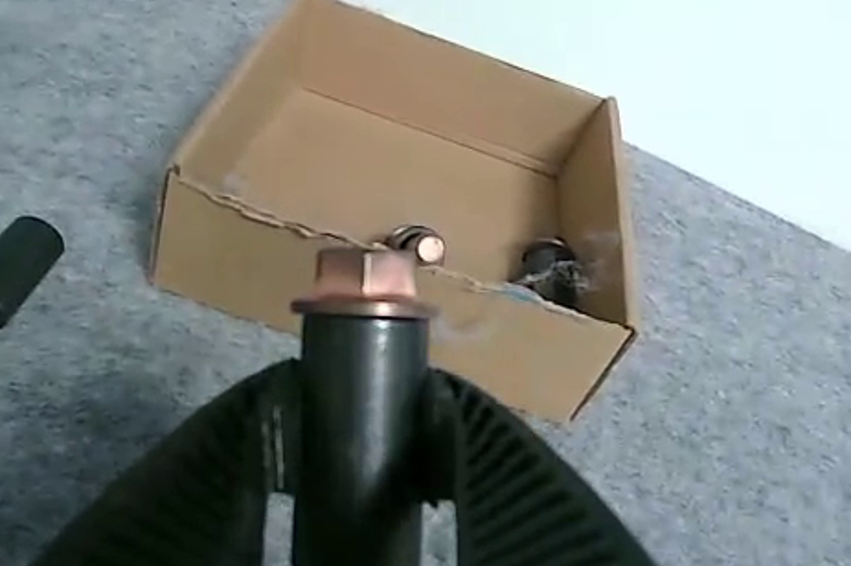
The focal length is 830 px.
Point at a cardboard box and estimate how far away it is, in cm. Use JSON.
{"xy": [355, 127], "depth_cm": 37.9}
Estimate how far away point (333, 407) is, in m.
0.11
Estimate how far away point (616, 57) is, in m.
0.44
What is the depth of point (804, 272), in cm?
40.9
